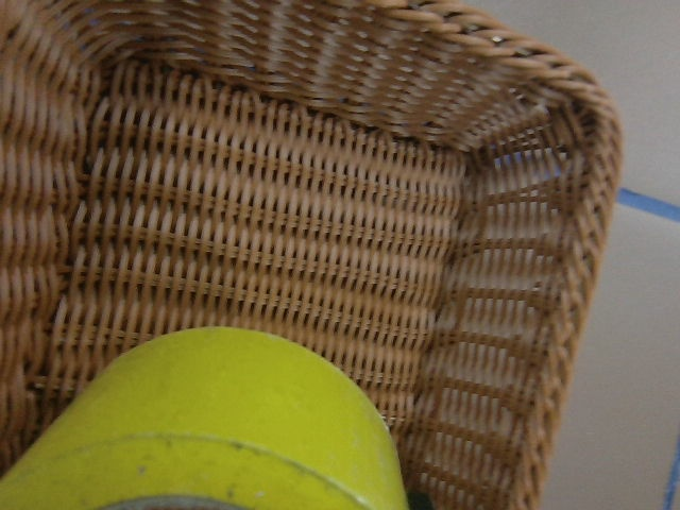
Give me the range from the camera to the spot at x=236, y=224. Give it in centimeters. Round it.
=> 21 cm
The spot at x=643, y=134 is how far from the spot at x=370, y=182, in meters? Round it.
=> 0.19 m
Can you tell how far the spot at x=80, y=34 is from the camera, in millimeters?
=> 173 mm
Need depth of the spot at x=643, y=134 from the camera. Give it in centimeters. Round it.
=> 30 cm
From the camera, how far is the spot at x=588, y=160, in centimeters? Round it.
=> 21 cm
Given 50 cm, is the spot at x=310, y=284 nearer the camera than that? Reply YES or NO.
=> YES
